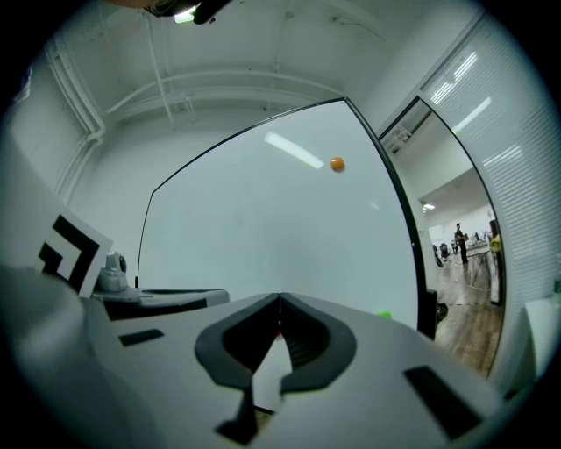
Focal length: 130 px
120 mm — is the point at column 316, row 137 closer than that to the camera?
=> nope
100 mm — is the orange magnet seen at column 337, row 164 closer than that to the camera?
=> nope
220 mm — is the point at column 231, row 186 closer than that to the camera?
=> nope
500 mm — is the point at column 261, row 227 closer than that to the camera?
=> yep
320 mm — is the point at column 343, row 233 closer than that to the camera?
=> yep
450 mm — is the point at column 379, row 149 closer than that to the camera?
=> yep
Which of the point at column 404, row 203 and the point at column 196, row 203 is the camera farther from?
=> the point at column 196, row 203
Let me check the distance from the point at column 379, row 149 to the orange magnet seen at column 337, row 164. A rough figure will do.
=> 111 mm
